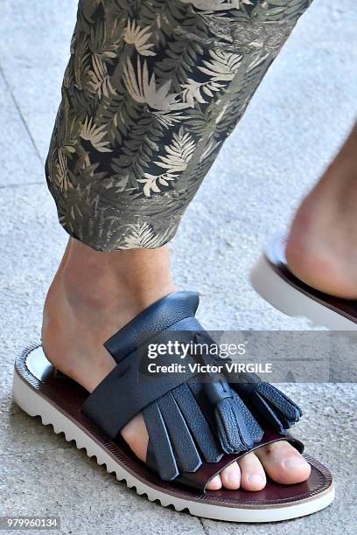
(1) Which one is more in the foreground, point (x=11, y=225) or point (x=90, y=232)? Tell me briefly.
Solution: The nearer to the camera, of point (x=11, y=225) and point (x=90, y=232), is point (x=90, y=232).
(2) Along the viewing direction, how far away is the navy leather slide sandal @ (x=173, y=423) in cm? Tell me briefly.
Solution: In camera coordinates, the navy leather slide sandal @ (x=173, y=423) has a depth of 105cm.
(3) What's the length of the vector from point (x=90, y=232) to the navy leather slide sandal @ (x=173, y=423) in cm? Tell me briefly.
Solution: The actual distance between point (x=90, y=232) and the navy leather slide sandal @ (x=173, y=423) is close to 16cm.
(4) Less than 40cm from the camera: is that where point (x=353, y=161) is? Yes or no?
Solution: no
